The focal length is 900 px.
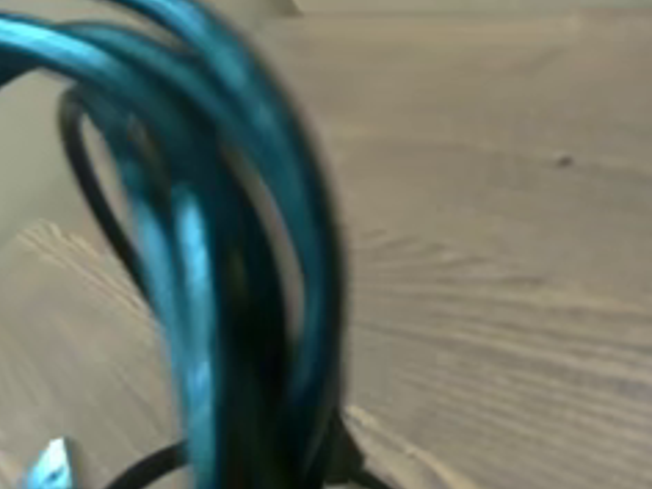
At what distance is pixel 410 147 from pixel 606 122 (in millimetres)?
153

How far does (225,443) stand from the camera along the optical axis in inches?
3.47

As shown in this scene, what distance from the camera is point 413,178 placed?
654 millimetres

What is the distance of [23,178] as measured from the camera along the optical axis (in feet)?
3.215

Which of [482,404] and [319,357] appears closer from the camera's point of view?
[319,357]

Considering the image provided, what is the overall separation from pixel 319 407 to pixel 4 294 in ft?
2.714

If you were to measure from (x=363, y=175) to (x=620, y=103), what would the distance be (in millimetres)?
191

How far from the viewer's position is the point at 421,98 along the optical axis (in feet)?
2.443

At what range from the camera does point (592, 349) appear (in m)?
0.448

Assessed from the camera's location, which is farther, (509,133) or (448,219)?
(509,133)

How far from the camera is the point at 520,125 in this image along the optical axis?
64.0cm

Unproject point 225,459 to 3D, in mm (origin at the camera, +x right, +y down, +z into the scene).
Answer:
(-10, 21, 88)

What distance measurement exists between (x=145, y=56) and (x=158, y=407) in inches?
20.35

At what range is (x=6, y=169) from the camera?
3.180 feet

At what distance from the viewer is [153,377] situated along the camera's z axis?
0.617 metres

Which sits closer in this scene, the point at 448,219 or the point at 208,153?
the point at 208,153

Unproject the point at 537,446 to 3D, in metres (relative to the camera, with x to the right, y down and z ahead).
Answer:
(0.095, 0.092, 0.419)
